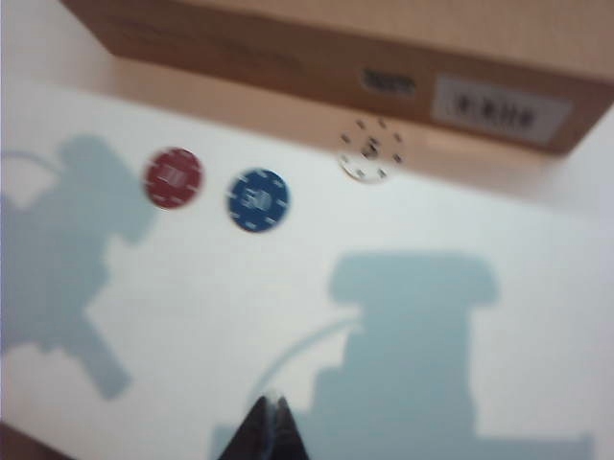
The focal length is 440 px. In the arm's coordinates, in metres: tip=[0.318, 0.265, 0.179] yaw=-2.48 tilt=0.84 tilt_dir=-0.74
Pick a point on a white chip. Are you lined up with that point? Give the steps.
White chip: pixel (371, 156)
Where the gripper would land if lowered straight down: (347, 372)
Offset right in the image ≈ 0.015 m
Offset up in the image ≈ 0.120 m
Image right, in the arm's axes = (cos(yaw), sin(yaw)) = (cos(-2.48), sin(-2.48)) = (-0.789, -0.614)
Image up, in the arm's axes = (-sin(yaw), cos(yaw)) = (0.614, -0.789)
Move = offset right × image right + offset up × image up = 0.015 × (-0.789, -0.614) + 0.120 × (0.614, -0.789) = (0.062, -0.104) m
Target = tip + move = (0.318, 0.265) + (0.062, -0.104) = (0.380, 0.161) m
Length of the move = √(0.062² + (-0.104)²) = 0.121 m
Lined up (within 0.02 m)? 0.121 ≥ 0.02, so no
